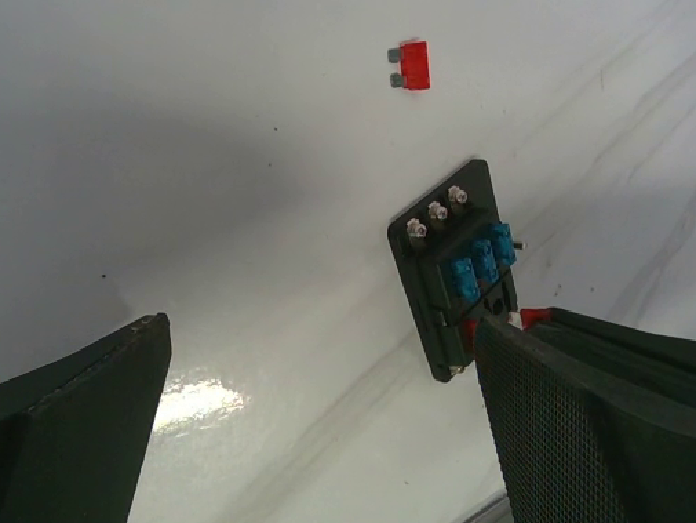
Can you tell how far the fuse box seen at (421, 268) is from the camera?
I'd estimate 22.5 centimetres.
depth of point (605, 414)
7.9 centimetres or so.
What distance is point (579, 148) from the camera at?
About 33.1 centimetres.
